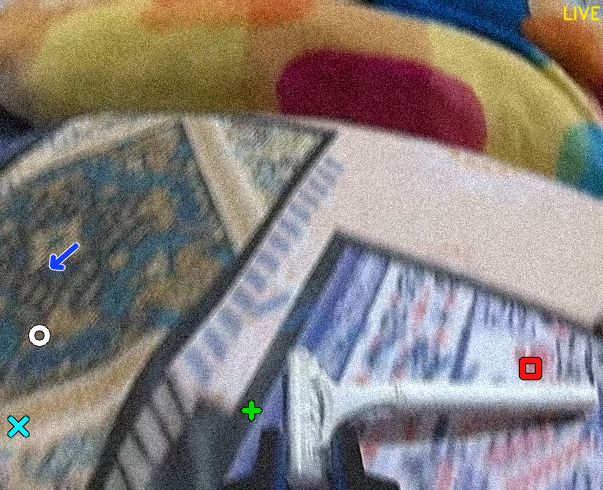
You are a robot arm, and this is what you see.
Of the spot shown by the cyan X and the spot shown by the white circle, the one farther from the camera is the spot shown by the white circle.
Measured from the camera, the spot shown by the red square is 13.9 centimeters away.
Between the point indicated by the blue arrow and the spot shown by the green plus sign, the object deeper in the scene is the point indicated by the blue arrow.
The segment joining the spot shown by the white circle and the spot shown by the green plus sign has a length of 9.0 centimeters.
